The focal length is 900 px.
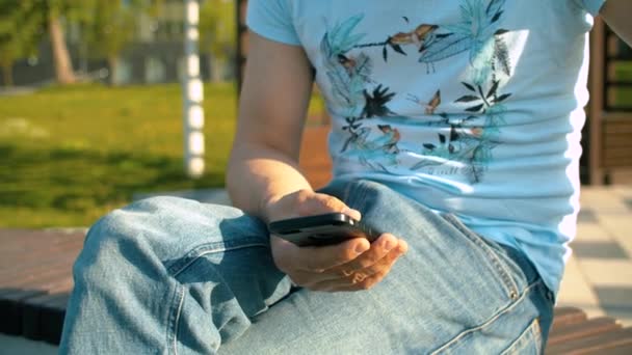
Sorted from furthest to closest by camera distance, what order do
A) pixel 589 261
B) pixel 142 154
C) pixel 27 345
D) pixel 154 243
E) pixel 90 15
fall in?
pixel 90 15 > pixel 142 154 > pixel 589 261 > pixel 27 345 > pixel 154 243

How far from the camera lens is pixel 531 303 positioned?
63.0 inches

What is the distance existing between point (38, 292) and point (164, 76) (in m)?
45.5

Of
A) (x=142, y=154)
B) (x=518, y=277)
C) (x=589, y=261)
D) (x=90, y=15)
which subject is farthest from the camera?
(x=90, y=15)

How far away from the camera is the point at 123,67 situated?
4781 centimetres

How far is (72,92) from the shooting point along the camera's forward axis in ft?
75.2

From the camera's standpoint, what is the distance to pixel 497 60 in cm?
157

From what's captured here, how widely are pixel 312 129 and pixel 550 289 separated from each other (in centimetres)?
486

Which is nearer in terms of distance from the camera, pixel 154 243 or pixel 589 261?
pixel 154 243

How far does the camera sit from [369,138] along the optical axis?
1673mm

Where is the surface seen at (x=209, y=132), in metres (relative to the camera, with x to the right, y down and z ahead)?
(-1.50, -0.64, 12.71)

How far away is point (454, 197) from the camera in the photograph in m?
1.58

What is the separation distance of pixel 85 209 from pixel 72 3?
15.0 meters

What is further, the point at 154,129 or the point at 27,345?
the point at 154,129

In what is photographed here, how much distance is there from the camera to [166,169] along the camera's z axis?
9.34 meters

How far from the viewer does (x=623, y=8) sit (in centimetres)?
145

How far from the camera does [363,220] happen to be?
151cm

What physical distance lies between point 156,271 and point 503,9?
743 mm

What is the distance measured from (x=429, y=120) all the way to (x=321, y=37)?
27cm

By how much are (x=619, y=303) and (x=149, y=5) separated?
1304 inches

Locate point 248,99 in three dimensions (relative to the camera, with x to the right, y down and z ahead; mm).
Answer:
(-136, -159, 1827)

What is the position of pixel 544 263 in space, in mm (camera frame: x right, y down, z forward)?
(408, 153, 1612)
